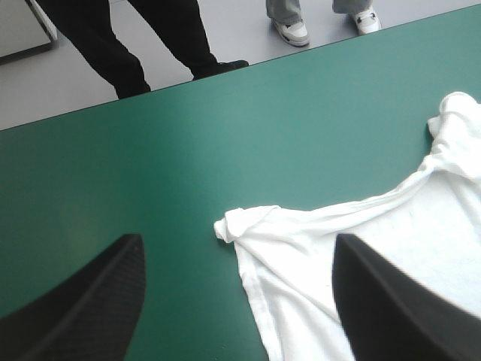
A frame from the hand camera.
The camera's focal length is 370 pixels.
How far do the arm's fingertips sit from the white cloth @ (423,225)? -> roughly 41.5cm
